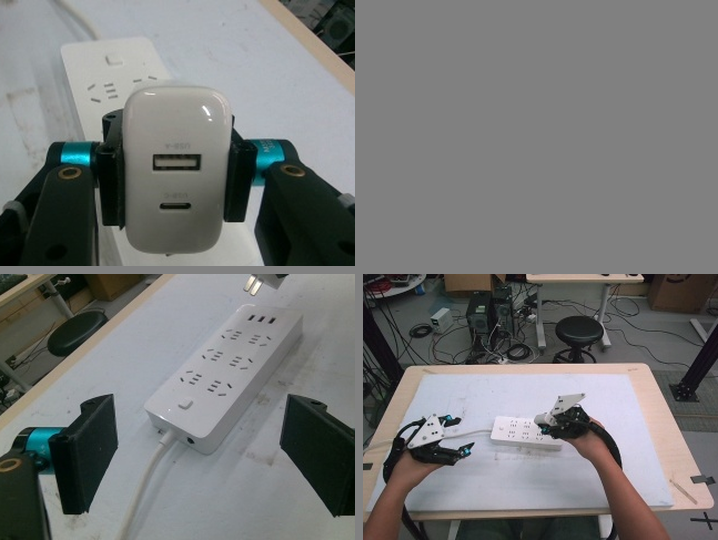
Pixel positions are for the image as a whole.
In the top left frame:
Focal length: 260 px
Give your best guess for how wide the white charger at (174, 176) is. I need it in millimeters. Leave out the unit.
34

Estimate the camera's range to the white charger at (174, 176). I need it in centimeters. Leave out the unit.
9.0

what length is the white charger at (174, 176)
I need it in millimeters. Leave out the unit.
60

